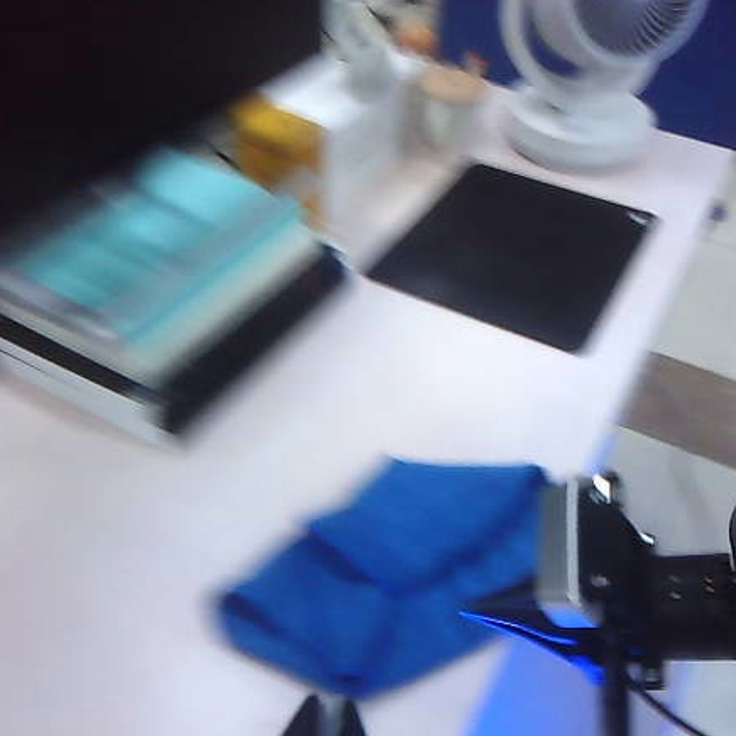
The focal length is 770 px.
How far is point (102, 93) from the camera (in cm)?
58.6
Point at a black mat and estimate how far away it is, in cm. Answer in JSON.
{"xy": [516, 246], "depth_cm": 91.6}
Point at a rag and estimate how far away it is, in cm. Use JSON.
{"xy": [389, 567], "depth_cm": 55.9}
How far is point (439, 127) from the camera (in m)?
1.034
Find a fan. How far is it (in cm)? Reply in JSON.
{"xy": [584, 76], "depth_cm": 100.3}
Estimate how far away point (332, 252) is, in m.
0.811
